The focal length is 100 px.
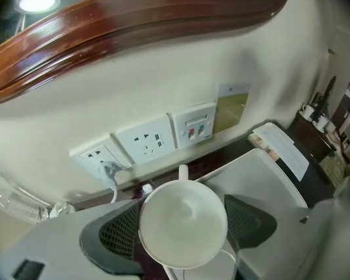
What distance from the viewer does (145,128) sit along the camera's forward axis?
16.0 cm

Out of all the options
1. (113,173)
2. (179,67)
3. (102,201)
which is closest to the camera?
(179,67)

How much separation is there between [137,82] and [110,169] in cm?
15.7

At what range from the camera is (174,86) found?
0.141 meters

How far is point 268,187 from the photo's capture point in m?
0.157

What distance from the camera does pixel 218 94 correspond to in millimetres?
174

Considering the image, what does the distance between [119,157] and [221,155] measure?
249mm

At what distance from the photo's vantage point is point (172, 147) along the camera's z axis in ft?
0.681

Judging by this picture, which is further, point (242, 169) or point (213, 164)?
point (213, 164)

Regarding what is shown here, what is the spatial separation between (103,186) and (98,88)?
8.93 inches

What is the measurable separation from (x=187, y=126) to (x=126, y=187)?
0.684 ft

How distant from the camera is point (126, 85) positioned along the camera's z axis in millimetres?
117

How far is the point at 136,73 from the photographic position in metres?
0.112

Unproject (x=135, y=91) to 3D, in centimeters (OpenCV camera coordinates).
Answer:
(-5.3, -6.7, 12.6)

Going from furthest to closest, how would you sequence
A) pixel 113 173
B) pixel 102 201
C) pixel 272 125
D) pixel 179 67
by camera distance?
1. pixel 272 125
2. pixel 102 201
3. pixel 113 173
4. pixel 179 67

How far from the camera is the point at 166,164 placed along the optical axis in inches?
9.66

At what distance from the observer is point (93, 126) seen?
0.128 metres

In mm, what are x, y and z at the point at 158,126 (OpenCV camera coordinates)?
(-27, -23, 167)

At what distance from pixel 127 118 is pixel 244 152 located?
0.307m

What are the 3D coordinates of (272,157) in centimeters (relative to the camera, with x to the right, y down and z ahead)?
(27.5, 4.4, 20.7)

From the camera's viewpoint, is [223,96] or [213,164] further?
[213,164]

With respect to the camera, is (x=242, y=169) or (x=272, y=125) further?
(x=272, y=125)

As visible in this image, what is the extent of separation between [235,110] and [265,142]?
6.09 inches
